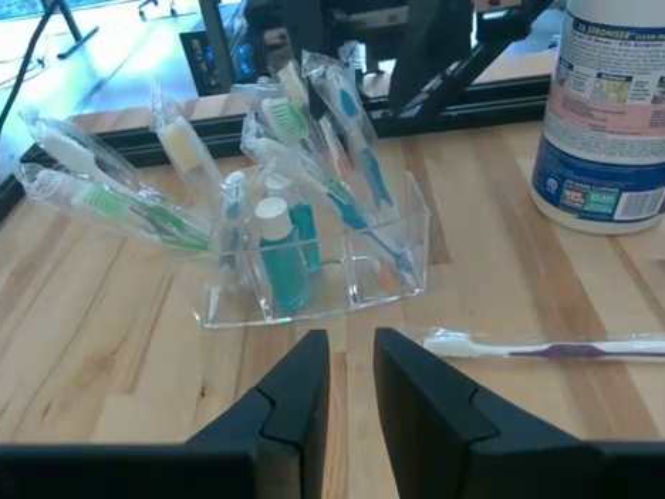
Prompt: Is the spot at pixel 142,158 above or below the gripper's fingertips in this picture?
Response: Above.

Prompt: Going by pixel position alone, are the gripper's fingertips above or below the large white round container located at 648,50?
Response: Below.

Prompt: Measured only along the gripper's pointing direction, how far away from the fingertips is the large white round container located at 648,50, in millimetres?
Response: 207 mm.

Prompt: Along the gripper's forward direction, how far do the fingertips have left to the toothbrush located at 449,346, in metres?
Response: 0.180 m.

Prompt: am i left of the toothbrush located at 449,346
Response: Yep.

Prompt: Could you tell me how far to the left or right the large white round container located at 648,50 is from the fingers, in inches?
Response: Right 7.6 in.

